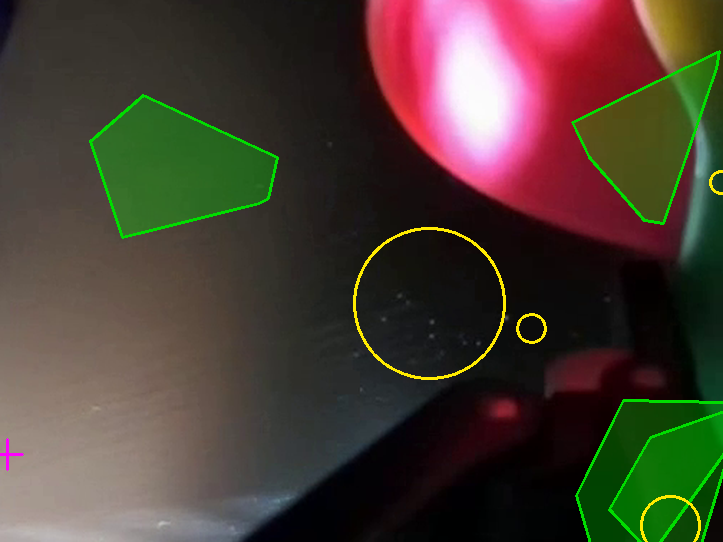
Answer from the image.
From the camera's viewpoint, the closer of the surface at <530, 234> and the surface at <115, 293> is the surface at <530, 234>.
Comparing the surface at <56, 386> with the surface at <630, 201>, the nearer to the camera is the surface at <630, 201>.
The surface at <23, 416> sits 35.4 cm from the camera.
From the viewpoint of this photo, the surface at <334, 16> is 18.1 cm away.
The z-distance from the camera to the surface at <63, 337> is 30.2 cm.
